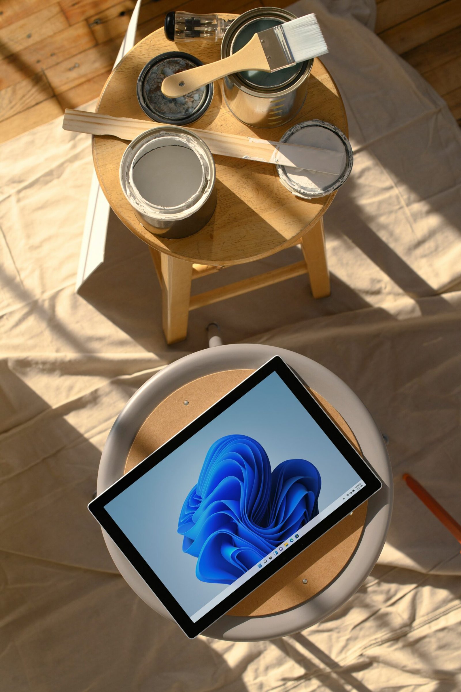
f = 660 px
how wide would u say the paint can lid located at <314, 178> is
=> Probably around 96 millimetres.
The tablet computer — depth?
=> I'd estimate 810 millimetres.
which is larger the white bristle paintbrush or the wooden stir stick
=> The wooden stir stick comes out bigger.
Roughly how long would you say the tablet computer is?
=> I'd say 301 millimetres.
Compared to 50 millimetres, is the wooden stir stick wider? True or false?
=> false
